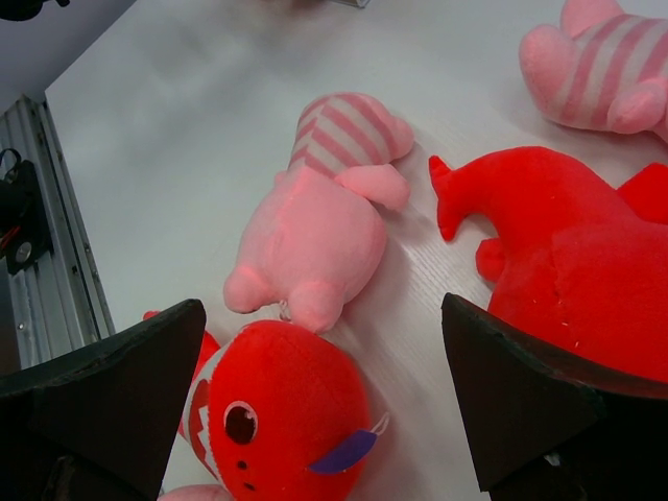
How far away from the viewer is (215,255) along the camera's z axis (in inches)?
16.03

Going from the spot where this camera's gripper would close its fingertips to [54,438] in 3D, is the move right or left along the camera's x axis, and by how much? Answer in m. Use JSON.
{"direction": "left", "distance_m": 0.043}

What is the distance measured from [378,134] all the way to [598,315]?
7.87 inches

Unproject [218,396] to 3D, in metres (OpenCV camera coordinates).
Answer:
(-0.067, 0.081, 0.235)

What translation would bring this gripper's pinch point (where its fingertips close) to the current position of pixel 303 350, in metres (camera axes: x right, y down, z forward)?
(-0.014, 0.037, 0.091)

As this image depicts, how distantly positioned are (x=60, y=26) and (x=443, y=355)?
802mm

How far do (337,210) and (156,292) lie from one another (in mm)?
240

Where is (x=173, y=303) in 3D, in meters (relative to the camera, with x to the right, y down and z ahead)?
(-0.161, 0.049, 0.407)

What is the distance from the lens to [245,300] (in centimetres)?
29.8

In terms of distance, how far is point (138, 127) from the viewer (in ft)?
1.794

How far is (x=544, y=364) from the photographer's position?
0.083m

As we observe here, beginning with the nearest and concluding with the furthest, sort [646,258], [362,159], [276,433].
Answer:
[646,258] < [276,433] < [362,159]

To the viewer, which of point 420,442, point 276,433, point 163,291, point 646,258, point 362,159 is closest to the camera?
point 646,258

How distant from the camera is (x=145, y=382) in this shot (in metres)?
0.103

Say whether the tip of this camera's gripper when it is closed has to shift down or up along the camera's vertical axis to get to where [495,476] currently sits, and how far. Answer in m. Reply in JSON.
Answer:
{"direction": "down", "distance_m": 0.036}

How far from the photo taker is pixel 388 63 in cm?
40.6

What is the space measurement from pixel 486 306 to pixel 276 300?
150 millimetres

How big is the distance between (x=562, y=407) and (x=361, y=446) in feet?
0.513

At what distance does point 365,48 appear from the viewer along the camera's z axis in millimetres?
427

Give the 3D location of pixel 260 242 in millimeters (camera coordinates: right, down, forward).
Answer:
(-53, -8, 293)

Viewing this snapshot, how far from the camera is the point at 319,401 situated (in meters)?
0.225

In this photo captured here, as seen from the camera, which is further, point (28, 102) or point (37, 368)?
point (28, 102)

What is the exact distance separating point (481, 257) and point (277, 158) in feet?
0.765

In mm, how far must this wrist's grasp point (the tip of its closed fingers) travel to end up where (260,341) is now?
105

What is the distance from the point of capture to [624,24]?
0.261 metres

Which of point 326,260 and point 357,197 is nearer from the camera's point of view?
point 326,260
